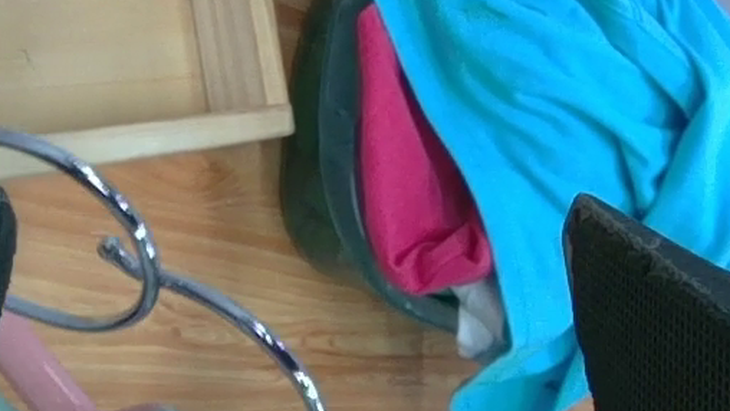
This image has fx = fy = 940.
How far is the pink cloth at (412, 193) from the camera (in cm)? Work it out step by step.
Physical size ≈ 13.9 cm
Edge pixels: (356, 24), (444, 288)
Size in pixels = √((444 − 356)² + (288 − 24)²) = 278 px
Depth = focal length × physical size / size in pixels = 940 × 13.9 / 278 = 47.0 cm
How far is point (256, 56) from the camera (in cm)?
47.7
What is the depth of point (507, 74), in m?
0.465
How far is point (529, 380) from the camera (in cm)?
54.5
